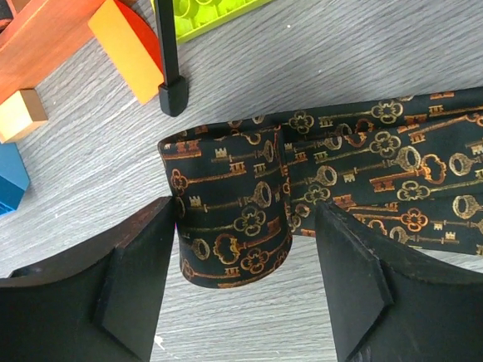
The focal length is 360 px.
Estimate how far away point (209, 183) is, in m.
0.132
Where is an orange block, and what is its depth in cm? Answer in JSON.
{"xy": [125, 36], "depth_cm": 19.3}
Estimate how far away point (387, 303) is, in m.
0.072
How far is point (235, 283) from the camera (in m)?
0.139
